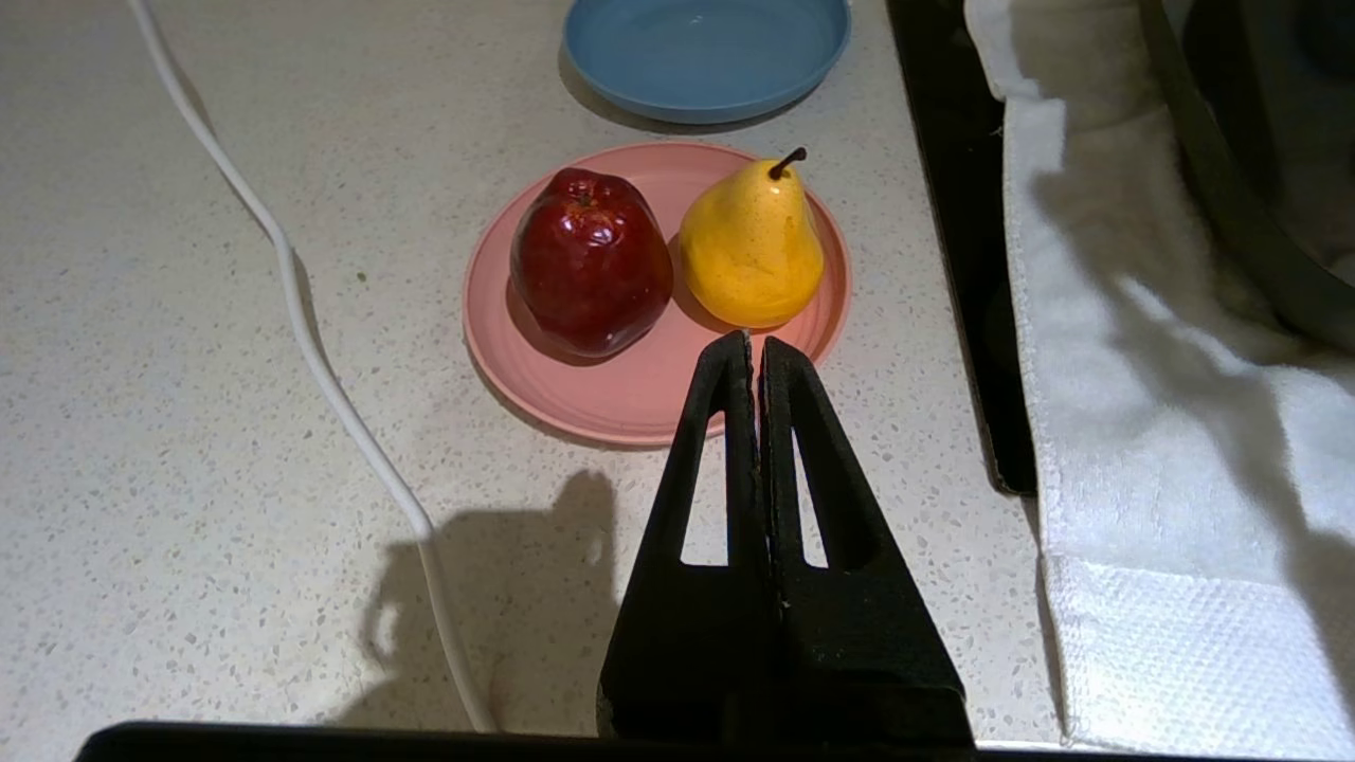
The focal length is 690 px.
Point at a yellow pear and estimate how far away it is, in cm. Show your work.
Position in the image: (751, 248)
Opposite edges: (680, 258), (819, 232)
Size in pixels = √((819 - 680)² + (258 - 232)²) = 141 px
Physical size ≈ 6.4 cm
Depth = focal length × physical size / size in pixels = 690 × 6.4 / 141 = 31.3 cm
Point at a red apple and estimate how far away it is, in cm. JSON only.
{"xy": [590, 261], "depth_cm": 28.2}
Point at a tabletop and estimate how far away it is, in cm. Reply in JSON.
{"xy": [212, 446], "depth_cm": 33.1}
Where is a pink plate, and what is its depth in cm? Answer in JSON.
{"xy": [635, 398], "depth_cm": 32.8}
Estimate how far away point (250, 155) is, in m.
0.441
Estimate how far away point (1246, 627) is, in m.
0.261
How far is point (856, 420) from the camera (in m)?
0.326
